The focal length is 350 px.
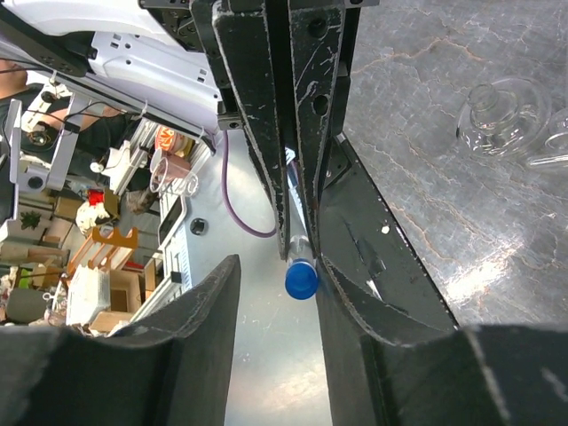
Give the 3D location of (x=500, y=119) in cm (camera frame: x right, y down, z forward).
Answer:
(22.7, -9.8, 35.7)

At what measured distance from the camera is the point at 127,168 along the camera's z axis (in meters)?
1.335

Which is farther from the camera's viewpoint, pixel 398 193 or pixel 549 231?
pixel 398 193

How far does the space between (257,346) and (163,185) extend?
0.521 meters

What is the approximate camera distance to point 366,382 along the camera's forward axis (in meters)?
0.061

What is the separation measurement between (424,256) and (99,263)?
116.72 inches

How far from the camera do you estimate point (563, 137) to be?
1.030ft

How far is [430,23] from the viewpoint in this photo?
0.458 m

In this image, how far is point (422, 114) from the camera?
434mm

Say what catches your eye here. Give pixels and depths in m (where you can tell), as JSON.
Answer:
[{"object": "clear glass flask", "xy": [501, 115]}, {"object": "blue cap", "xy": [302, 280], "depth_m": 0.141}]

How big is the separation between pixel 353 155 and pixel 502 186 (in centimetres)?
20.5

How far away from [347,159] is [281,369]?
0.320 metres

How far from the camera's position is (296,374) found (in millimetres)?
475

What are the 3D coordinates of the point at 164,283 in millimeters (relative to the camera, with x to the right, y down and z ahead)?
(-280, 166, 824)

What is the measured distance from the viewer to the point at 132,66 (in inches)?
16.64

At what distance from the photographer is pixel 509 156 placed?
344 millimetres

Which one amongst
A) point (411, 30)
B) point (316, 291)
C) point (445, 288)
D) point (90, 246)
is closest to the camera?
point (316, 291)

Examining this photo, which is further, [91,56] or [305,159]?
[91,56]
